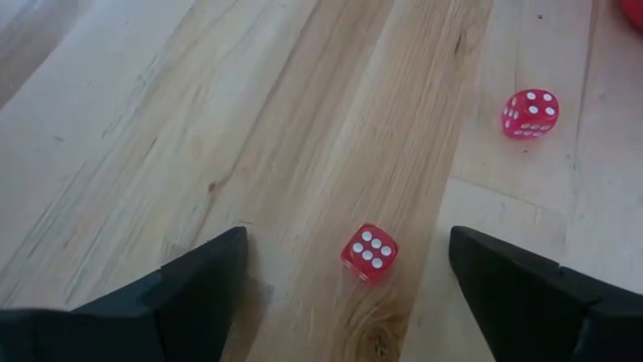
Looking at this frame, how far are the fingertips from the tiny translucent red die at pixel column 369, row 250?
1.3 cm in a straight line.

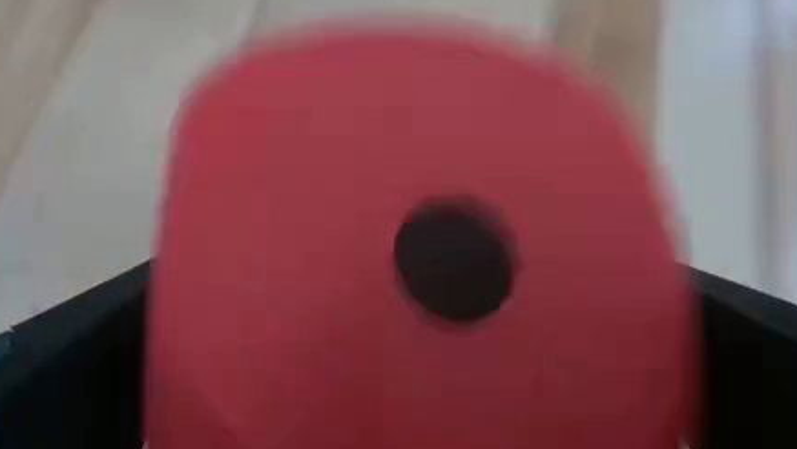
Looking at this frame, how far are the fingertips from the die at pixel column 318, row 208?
4.2 cm in a straight line.

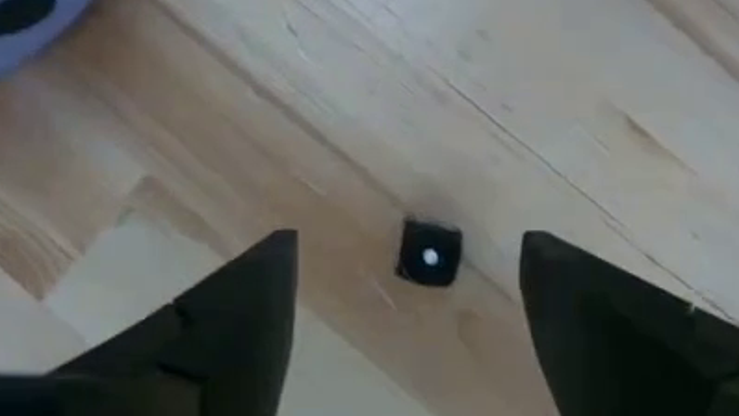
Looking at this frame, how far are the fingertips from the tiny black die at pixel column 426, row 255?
3.0 cm in a straight line.

